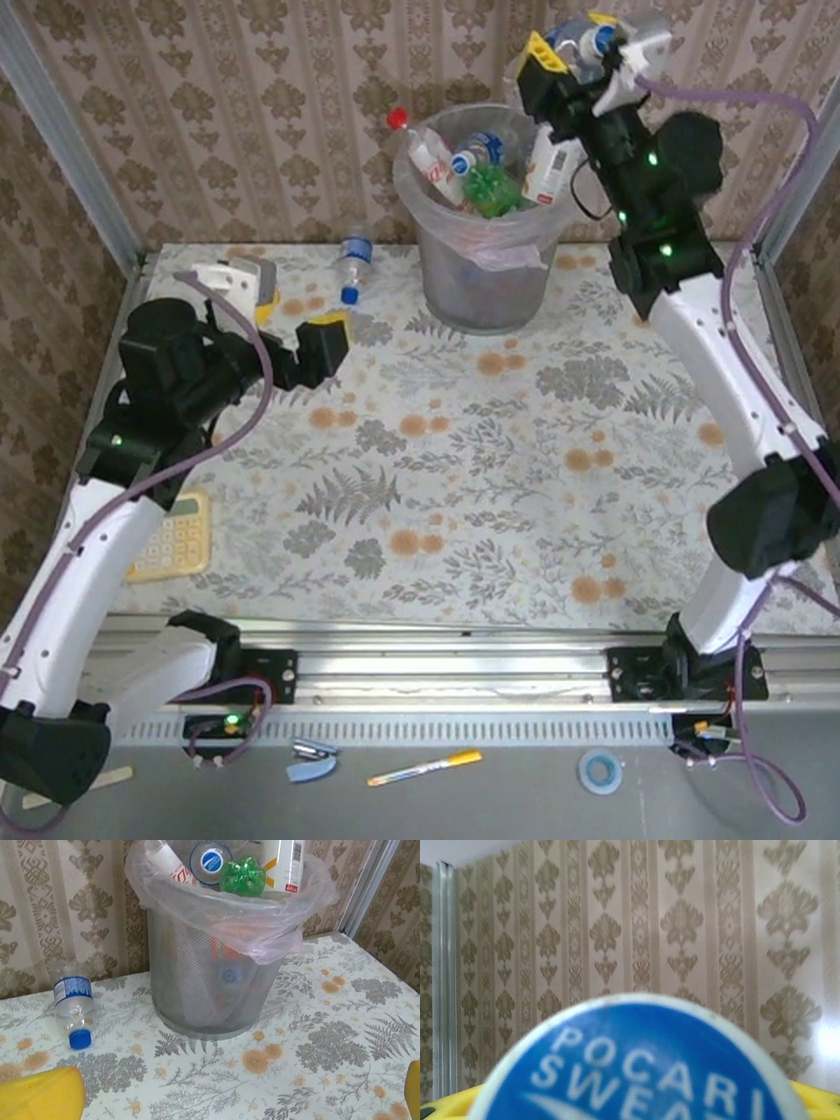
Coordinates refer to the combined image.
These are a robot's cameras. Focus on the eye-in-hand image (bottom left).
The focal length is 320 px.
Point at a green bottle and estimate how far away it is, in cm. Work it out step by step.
Location: (243, 877)
Edge pixels: (221, 874), (265, 877)
Size in the image = sqrt((265 - 221)^2 + (877 - 874)^2) = 44 px
Actual size: about 5.8 cm
Depth = focal length * actual size / size in the image = 320 * 5.8 / 44 = 42.2 cm
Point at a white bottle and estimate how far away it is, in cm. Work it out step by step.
Location: (284, 857)
Edge pixels: (262, 859), (304, 859)
Size in the image = 304 - 262 = 42 px
Actual size: about 6.2 cm
Depth = focal length * actual size / size in the image = 320 * 6.2 / 42 = 47.2 cm
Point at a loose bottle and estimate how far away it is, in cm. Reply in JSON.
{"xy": [73, 1007], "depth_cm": 49.2}
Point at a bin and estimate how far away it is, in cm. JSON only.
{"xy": [192, 987], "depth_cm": 47.1}
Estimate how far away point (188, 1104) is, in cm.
45.6
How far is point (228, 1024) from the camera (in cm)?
54.0
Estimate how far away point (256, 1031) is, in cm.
58.5
